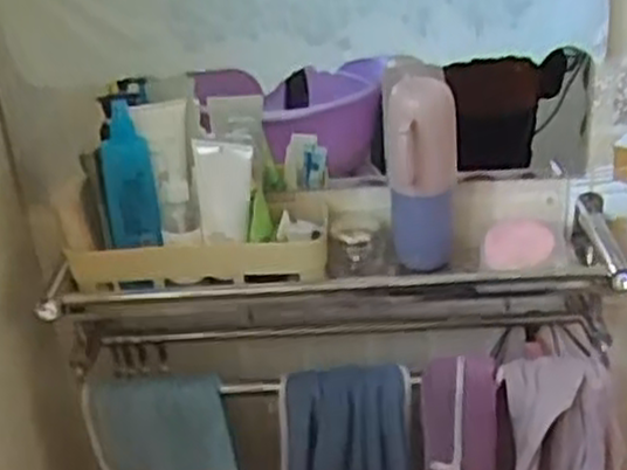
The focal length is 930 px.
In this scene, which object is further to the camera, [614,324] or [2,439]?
[614,324]

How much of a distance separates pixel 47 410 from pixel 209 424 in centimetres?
18.1

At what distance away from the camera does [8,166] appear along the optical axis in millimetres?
929

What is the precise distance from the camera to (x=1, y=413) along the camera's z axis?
2.984ft

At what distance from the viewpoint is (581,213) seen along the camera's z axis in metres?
0.991

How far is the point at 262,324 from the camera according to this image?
99.8cm

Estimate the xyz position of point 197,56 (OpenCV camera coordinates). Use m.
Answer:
(-0.110, -0.170, 0.910)

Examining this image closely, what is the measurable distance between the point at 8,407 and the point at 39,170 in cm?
26.0

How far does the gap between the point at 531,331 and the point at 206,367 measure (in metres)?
0.362

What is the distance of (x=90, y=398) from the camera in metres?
0.936

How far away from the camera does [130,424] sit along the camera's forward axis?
91.9 cm

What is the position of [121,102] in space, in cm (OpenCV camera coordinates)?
(-17.3, -11.9, 86.5)

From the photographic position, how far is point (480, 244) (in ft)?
3.256

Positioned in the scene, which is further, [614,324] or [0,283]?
[614,324]

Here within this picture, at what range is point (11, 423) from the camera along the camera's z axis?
0.926m

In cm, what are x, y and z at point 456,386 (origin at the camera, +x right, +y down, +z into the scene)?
(14.7, 15.5, 93.3)

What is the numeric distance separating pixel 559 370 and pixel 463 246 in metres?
0.166

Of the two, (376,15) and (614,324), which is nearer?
(376,15)

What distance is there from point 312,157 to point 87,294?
29.6 centimetres

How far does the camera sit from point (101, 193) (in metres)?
0.927

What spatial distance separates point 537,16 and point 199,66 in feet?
1.094
